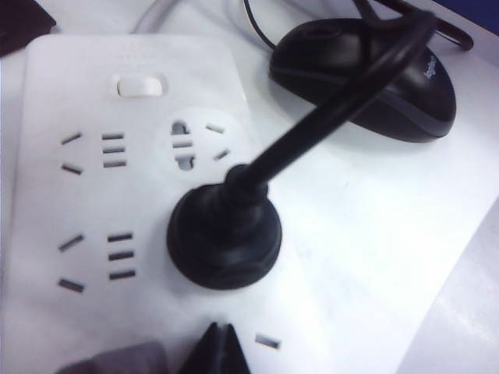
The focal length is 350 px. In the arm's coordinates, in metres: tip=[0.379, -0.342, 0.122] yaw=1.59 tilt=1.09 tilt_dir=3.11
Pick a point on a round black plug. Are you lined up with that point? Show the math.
Round black plug: pixel (224, 234)
Going straight down, the gripper lands at: (220, 333)
Gap right in the image: about -0.002 m
Gap up in the image: about 0.022 m
Image right, in the arm's axes = (cos(yaw), sin(yaw)) = (cos(1.59), sin(1.59)) = (-0.019, 1.000)
Image up, in the arm's axes = (-sin(yaw), cos(yaw)) = (-1.000, -0.019)
Move = gap right * image right + gap up * image up = -0.002 * (-0.019, 1.000) + 0.022 * (-1.000, -0.019) = (-0.022, -0.002) m
New position = tip + move = (0.379, -0.342) + (-0.022, -0.002) = (0.357, -0.344) m
Distance to move = sqrt((-0.022)^2 + (-0.002)^2) = 0.022 m
Lined up (within 0.02 m)? 0.022 >= 0.02, so no
